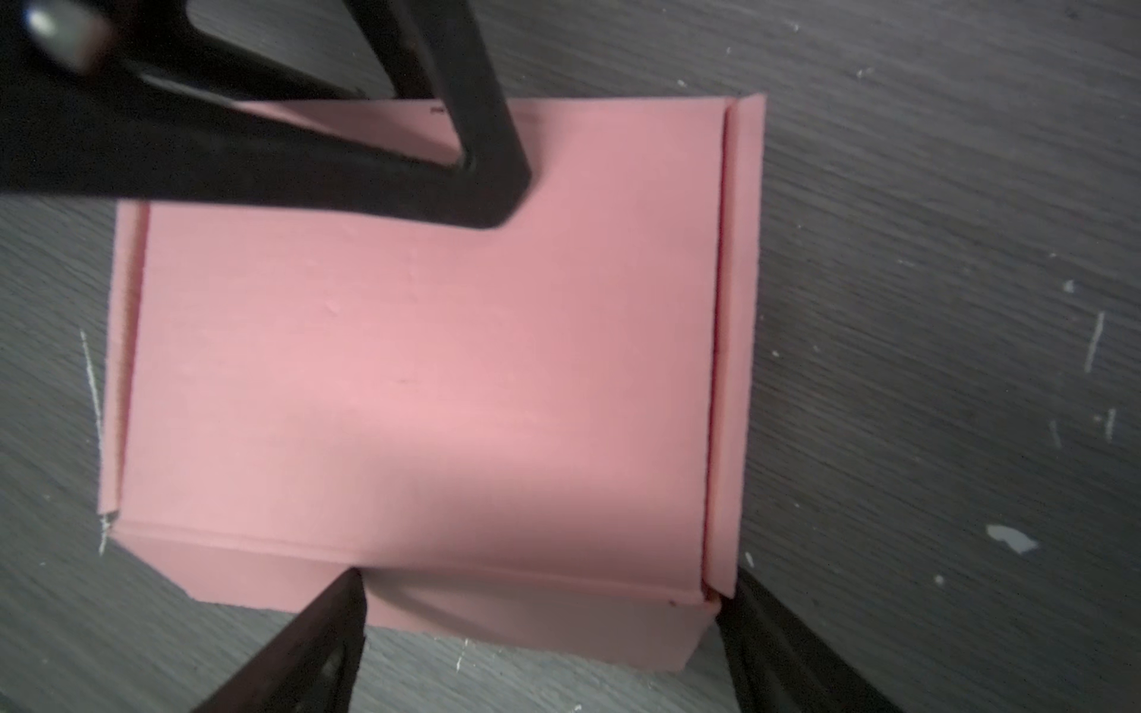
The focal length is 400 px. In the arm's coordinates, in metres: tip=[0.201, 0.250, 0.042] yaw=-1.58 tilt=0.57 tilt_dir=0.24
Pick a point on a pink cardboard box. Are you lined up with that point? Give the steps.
Pink cardboard box: pixel (453, 409)
Where the gripper would land: (567, 539)
Offset right in the picture ≈ -0.018 m
Offset up in the picture ≈ 0.040 m
Picture right, in the arm's axes = (cos(yaw), sin(yaw)) = (cos(-1.58), sin(-1.58)) = (-0.009, -1.000)
Picture up, in the arm's axes = (-sin(yaw), cos(yaw)) = (1.000, -0.009)
Move = offset right * picture right + offset up * picture up = -0.018 * (-0.009, -1.000) + 0.040 * (1.000, -0.009) = (0.040, 0.018) m
Goal = tip + move = (0.201, 0.250) + (0.040, 0.018) = (0.241, 0.268) m
Distance to move = sqrt(0.040^2 + 0.018^2) = 0.044 m
Lined up (within 0.02 m)? 0.044 >= 0.02, so no
